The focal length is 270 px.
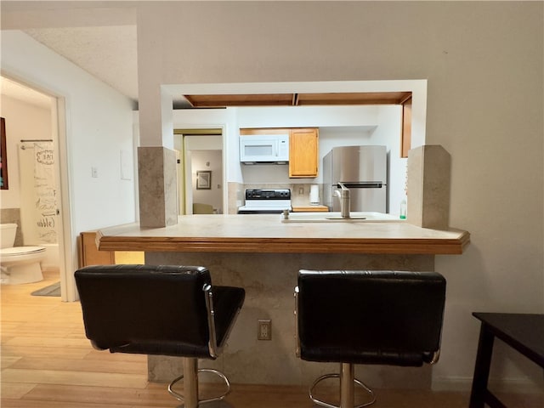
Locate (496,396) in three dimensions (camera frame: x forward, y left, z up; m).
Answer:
(1.48, -1.23, -1.05)

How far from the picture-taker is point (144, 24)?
1.43 meters

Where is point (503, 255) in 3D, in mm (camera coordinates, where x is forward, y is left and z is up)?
(1426, -1219, -271)

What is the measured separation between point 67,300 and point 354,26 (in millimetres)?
3401

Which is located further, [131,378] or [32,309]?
[32,309]

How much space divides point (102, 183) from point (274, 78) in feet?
8.68

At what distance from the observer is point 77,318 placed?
7.93 feet

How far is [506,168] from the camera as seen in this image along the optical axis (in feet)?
4.59

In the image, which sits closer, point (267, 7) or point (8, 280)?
point (267, 7)

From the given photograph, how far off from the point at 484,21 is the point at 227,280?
1.89 meters

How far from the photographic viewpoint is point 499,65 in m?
1.37

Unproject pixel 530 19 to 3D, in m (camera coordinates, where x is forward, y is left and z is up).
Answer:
(1.35, -1.29, 0.92)

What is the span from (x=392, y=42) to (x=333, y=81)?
13.9 inches

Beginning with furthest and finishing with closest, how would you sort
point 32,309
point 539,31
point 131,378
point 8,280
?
point 8,280, point 32,309, point 131,378, point 539,31

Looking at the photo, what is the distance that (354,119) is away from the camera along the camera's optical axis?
13.0ft

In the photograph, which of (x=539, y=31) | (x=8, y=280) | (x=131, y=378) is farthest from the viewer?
(x=8, y=280)

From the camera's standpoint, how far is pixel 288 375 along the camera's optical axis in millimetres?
1552

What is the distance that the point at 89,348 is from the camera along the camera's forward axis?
1975 millimetres

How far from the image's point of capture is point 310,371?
154 cm

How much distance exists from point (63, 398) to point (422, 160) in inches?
92.0

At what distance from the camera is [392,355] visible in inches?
35.0

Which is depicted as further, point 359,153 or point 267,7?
point 359,153

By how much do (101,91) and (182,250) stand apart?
2.92m
